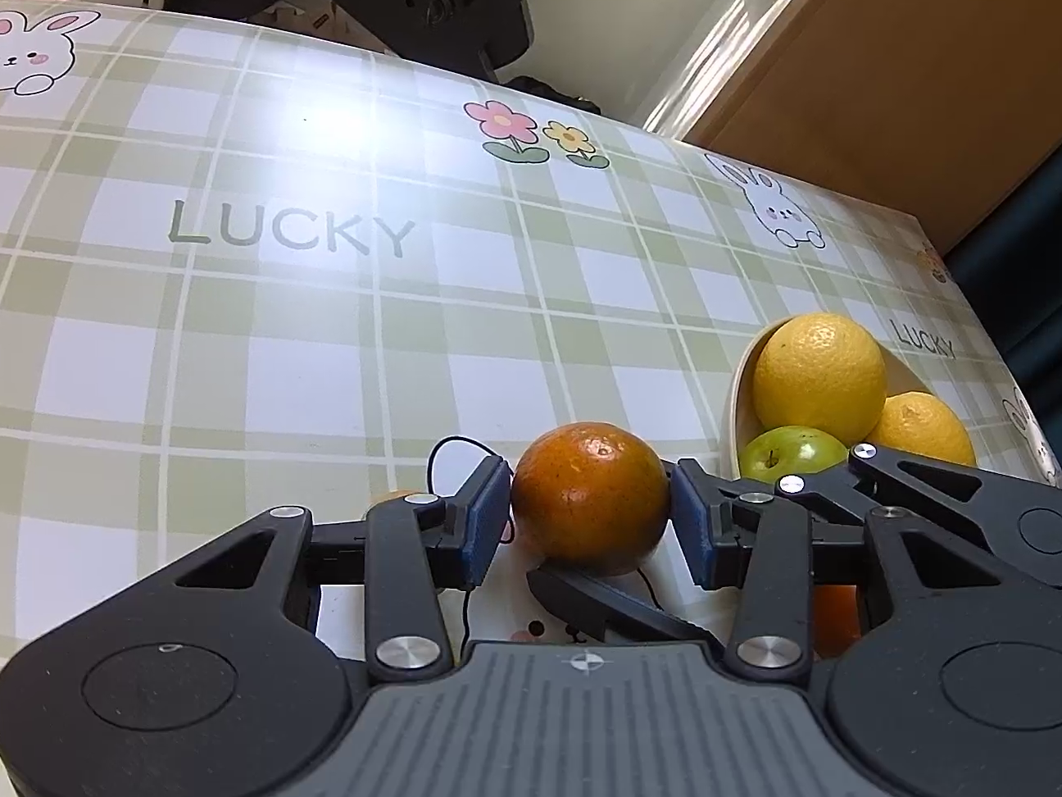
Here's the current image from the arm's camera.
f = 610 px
To drag the green apple away from the small brown-yellow fruit at [589, 492], should I pull it rightward in the picture?
Yes
Were this image turned on its side counterclockwise, would the small brown-yellow fruit at [589, 492] be shown above or below the green apple?
Below
Suppose a leash fixed at the camera lets a toy go as far as the small brown-yellow fruit at [589, 492] at most. Could the toy get to the yellow-green fruit at [821, 374]?
No
Which side of centre, left or right, is the only one the yellow-green fruit at [821, 374] is present in?
Right
